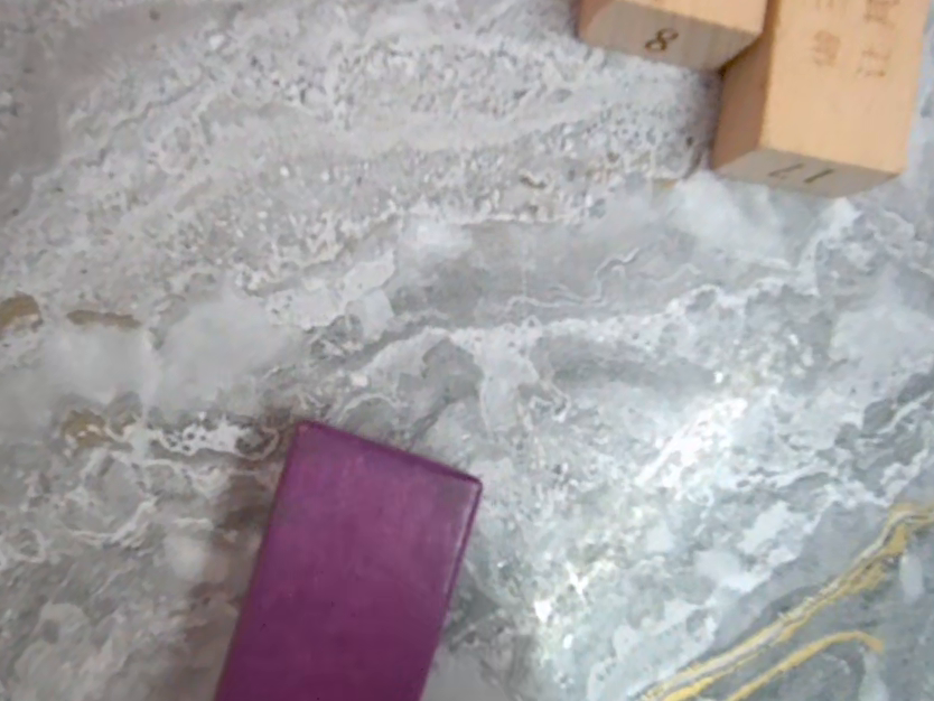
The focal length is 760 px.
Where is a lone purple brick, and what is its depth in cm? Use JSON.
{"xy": [330, 651], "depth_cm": 10.8}
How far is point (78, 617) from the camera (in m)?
0.118
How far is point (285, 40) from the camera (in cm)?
12.0
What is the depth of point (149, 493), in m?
0.119
